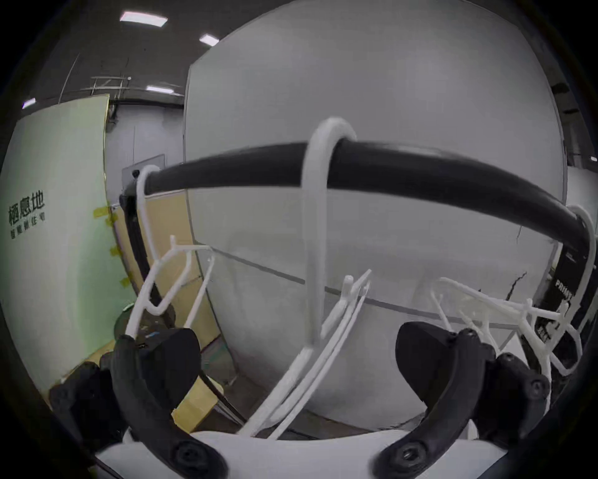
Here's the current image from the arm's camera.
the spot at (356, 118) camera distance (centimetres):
26
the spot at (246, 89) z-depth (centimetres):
33
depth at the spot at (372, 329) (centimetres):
38
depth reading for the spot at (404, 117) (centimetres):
22
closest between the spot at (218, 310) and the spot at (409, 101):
spot at (409, 101)
